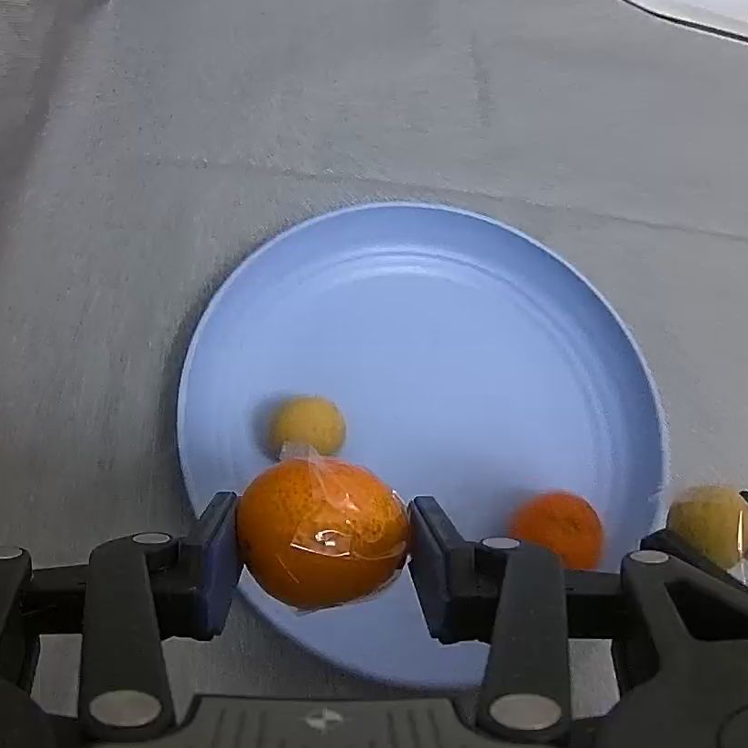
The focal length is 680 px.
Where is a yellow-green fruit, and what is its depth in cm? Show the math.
Pixel: (310, 421)
Edges: (270, 428), (344, 424)
Span in the image = √((344 − 270)² + (428 − 424)²) = 74 px
Real span ≈ 2.7 cm
Distance = focal length × real span ÷ span in the image = 680 × 2.7 ÷ 74 = 24.8 cm
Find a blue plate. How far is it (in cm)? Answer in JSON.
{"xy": [478, 367], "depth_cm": 28.1}
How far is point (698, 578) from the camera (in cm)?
8.4
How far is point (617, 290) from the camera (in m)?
0.32
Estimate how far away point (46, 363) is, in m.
0.26
